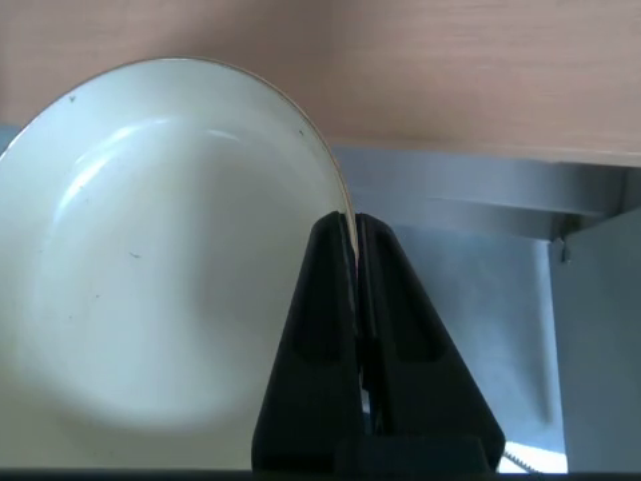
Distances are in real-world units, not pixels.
> Can you measure the spot at (532, 135) to the spot at (637, 263)?
roughly 276 millimetres
> At what distance from the camera does the spot at (415, 38) appear?
roughly 217 millimetres
> What's the distance to the spot at (382, 60) from the camera position?
roughly 219 millimetres
> If I'm looking through this camera, how far away is the spot at (532, 135)?
roughly 194 millimetres
> the depth at the spot at (637, 263)?
roughly 386 millimetres
> Is the spot at (516, 385) more remote from the camera than the spot at (492, 91)? True or false?
true
